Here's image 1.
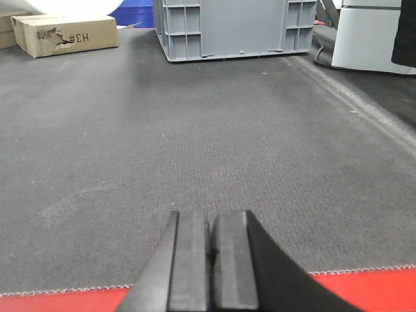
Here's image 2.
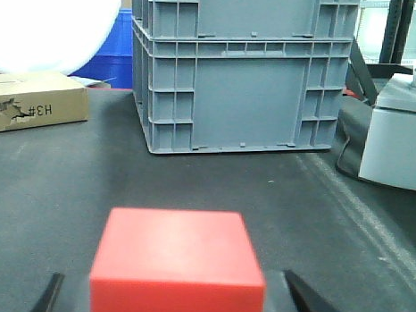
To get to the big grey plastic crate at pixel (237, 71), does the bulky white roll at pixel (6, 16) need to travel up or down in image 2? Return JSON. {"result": "down"}
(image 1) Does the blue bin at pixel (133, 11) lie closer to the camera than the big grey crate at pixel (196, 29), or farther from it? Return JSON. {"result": "farther"}
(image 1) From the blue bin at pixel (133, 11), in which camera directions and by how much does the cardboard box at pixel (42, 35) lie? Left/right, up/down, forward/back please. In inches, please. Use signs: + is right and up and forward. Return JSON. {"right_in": -4.4, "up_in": -12.1, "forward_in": -22.9}
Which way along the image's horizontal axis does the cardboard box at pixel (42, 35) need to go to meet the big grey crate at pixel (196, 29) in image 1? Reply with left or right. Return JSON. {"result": "right"}
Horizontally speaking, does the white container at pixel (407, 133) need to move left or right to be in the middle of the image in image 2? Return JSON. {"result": "left"}
